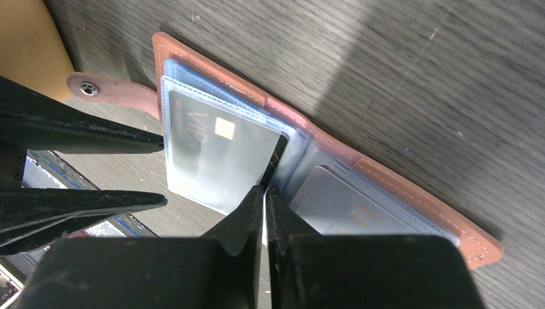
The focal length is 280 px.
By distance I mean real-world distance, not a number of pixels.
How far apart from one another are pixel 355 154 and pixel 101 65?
0.159 m

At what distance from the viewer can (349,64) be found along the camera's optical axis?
87mm

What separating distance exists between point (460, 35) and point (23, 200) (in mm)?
151

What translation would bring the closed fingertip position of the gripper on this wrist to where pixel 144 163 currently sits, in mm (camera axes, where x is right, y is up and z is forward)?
(-100, 13, 80)

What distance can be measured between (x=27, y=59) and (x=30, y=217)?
4.02 inches

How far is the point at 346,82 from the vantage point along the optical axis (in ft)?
0.300

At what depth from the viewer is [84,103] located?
0.716 ft

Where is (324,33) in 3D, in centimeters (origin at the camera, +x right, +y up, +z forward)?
(1.7, 3.8, 8.5)

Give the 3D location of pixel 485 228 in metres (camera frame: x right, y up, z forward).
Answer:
(0.077, -0.025, 0.097)

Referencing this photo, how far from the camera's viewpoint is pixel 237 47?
10.6cm

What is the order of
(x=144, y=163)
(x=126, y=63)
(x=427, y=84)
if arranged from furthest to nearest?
(x=144, y=163)
(x=126, y=63)
(x=427, y=84)

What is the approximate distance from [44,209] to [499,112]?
156 mm

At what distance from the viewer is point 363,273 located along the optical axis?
3.2 cm

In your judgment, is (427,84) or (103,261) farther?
(427,84)

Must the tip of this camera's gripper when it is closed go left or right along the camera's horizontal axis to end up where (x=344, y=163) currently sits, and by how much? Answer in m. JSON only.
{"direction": "right", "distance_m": 0.032}

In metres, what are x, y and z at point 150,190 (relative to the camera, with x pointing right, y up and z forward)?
(-0.112, -0.030, 0.262)

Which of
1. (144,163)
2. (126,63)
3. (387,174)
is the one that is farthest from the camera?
(144,163)

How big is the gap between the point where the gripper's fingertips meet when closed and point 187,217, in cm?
13.2

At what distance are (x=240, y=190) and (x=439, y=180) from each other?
9.3cm

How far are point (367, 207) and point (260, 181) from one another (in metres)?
0.053

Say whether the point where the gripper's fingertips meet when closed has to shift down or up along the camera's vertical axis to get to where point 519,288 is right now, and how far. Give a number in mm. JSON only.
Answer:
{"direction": "down", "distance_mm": 32}

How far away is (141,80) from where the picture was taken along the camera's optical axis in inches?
6.07

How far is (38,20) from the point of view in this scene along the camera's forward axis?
0.495ft

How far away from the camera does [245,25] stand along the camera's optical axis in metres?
0.098

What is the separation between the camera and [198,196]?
170 millimetres

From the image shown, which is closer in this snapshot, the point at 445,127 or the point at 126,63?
the point at 445,127

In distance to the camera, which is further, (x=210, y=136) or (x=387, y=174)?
(x=210, y=136)
